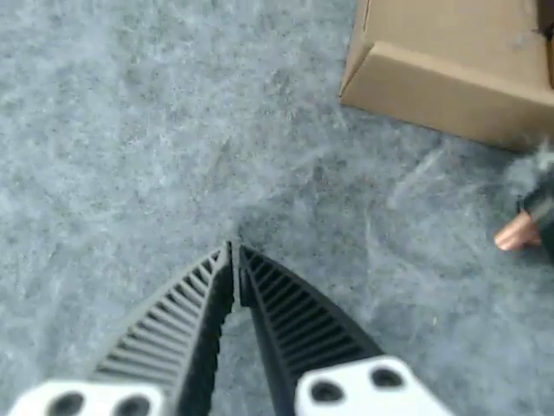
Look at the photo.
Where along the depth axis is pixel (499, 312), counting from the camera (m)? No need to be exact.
roughly 0.16 m

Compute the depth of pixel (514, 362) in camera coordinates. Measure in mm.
roughly 154 mm

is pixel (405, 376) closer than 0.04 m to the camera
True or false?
false

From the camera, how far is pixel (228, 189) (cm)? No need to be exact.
roughly 16 cm

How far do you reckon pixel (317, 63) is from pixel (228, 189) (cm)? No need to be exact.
roughly 7 cm

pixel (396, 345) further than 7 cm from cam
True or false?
true

